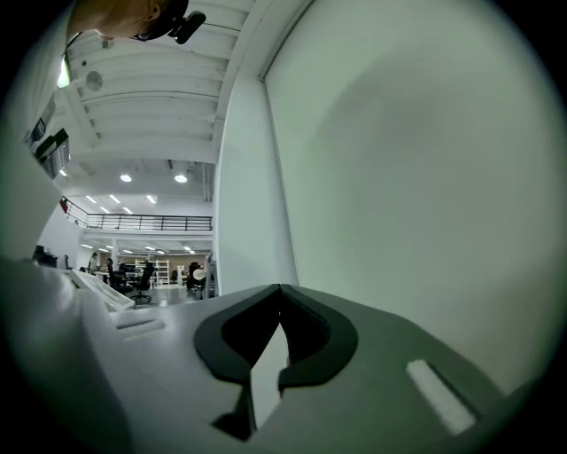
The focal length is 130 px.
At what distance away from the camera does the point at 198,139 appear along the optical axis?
1.39 meters

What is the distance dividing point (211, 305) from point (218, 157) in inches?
76.99

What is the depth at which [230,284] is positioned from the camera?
0.28 meters

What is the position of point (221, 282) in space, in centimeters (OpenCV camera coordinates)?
(-14.0, 13.5, 27.6)

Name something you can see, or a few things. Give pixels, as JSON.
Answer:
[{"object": "blind", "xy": [426, 176]}]

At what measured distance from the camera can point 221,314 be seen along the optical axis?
0.193 ft

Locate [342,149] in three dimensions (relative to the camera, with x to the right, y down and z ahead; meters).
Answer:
(0.116, -0.144, 0.228)

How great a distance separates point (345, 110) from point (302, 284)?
0.41 metres

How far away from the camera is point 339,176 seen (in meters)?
0.24

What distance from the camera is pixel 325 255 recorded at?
0.27m

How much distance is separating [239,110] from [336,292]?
75.5cm

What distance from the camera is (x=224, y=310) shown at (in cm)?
6.2

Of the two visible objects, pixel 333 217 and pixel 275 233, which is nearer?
pixel 333 217

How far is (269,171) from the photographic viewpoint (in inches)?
17.58

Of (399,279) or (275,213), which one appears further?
(275,213)

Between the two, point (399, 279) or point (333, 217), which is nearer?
point (399, 279)

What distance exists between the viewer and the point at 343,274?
225 mm

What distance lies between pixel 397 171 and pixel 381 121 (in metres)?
0.09
